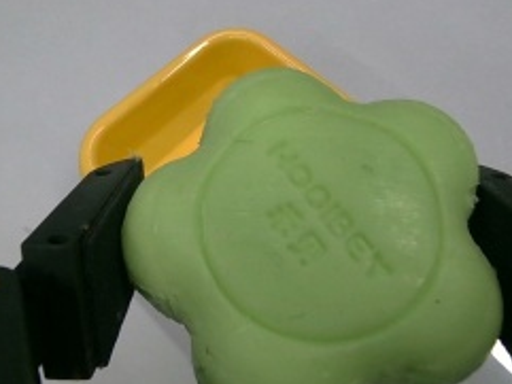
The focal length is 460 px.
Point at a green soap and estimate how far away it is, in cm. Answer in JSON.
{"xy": [300, 249], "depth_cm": 6.9}
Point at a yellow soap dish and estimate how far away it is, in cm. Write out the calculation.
Location: (149, 126)
Endpoints: (81, 162), (280, 46)
Apparent size = sqrt((280 - 81)^2 + (162 - 46)^2) = 230 px
Real size ≈ 9.1 cm
Distance = focal length * real size / apparent size = 460 * 9.1 / 230 = 18.2 cm
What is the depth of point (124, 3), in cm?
25.5
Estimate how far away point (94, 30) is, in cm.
24.6
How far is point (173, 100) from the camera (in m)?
0.19
